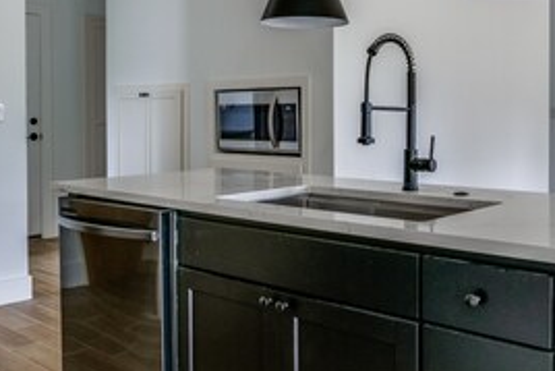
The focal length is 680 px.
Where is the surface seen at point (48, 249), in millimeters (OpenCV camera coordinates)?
(-1769, 483, 5559)

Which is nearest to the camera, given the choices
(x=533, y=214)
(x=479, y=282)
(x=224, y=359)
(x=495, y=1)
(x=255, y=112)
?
(x=479, y=282)

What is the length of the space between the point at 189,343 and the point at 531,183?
3.99 metres

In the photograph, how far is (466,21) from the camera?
4592mm

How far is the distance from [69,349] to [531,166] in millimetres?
3994

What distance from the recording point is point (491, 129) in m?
4.87

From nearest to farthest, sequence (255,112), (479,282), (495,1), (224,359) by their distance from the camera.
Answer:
(479,282) → (224,359) → (255,112) → (495,1)

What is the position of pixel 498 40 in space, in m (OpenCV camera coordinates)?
(1.67, -1.10, 4.90)

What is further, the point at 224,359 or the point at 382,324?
the point at 224,359

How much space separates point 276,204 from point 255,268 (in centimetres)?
38

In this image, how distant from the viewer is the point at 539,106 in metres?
5.43

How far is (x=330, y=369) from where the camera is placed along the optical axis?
174cm

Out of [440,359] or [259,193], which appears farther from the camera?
[259,193]

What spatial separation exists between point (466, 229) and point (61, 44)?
5.16 meters

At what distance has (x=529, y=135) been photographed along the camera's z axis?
5.27 metres

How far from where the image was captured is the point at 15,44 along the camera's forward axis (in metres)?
4.04

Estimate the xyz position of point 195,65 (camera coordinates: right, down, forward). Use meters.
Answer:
(-0.52, -0.79, 4.41)

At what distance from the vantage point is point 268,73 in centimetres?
395

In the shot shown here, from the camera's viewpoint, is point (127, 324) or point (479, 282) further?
point (127, 324)

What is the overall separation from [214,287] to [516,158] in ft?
12.3

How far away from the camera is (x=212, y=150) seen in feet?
14.4

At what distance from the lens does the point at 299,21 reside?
284 centimetres

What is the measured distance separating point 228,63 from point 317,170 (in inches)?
36.6
